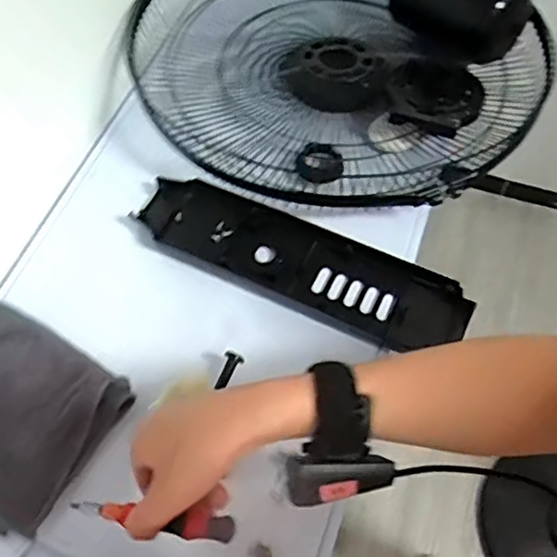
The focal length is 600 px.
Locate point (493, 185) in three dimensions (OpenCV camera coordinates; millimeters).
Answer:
(621, -269, 1707)

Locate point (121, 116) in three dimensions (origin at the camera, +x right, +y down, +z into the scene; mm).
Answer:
(-194, -200, 746)

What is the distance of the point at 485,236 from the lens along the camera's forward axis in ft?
5.755

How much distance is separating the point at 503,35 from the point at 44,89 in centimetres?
83.0

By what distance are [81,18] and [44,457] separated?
848mm

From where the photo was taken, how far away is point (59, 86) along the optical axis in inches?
44.50

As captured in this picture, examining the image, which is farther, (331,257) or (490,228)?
(490,228)

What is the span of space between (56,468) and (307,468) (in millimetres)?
241

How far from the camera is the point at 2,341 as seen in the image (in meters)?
0.578

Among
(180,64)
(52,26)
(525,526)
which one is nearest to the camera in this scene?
(180,64)

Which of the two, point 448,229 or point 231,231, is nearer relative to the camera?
point 231,231

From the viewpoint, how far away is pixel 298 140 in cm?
67.0

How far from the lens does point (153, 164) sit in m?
0.696

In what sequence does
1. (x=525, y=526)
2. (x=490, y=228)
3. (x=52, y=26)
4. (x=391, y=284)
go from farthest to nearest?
(x=490, y=228) → (x=525, y=526) → (x=52, y=26) → (x=391, y=284)

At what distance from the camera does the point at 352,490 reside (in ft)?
1.298

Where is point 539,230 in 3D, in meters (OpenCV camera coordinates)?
(0.754, -0.139, 1.706)

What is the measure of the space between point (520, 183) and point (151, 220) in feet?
4.328

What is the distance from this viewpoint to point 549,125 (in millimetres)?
1476

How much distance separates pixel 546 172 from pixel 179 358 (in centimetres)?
133.2

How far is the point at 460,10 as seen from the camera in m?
0.684

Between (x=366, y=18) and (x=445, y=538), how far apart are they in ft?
3.521

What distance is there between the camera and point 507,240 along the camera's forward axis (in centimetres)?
174.6
